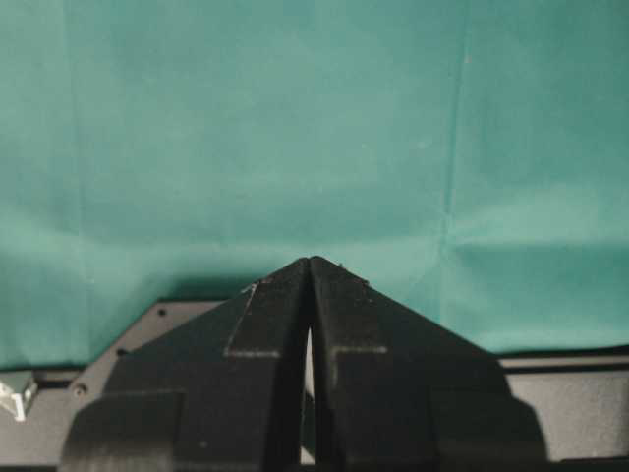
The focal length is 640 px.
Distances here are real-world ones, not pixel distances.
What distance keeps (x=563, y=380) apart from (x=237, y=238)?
283mm

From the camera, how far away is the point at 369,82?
39.8 centimetres

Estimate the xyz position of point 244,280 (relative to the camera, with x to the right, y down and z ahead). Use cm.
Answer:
(-4.5, 2.4, 43.3)

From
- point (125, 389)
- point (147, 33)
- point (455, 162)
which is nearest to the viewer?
point (125, 389)

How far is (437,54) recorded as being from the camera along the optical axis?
0.397m

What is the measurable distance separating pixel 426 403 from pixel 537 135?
386 mm

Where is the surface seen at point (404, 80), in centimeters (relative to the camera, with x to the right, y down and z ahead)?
(5.9, -10.4, 40.0)

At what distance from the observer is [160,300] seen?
42.2 centimetres

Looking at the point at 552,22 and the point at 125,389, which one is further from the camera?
the point at 552,22

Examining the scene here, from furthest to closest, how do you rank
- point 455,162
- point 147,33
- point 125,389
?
1. point 455,162
2. point 147,33
3. point 125,389

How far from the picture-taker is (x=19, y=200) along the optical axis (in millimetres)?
394

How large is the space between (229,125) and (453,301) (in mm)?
203

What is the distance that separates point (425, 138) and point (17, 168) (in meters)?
0.255

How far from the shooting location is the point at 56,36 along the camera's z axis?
0.364 m

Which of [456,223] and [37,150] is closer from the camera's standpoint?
[37,150]

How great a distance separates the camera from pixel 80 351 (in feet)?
1.433

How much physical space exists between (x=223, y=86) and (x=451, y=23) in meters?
0.145

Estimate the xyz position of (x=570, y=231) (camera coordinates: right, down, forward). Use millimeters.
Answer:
(185, -10, 455)

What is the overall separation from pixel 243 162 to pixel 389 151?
9.5 cm

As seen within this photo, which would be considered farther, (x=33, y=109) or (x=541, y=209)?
(x=541, y=209)

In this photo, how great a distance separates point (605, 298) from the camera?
481 mm

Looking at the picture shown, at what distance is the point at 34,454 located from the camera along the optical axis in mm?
461

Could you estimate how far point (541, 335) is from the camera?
0.485m
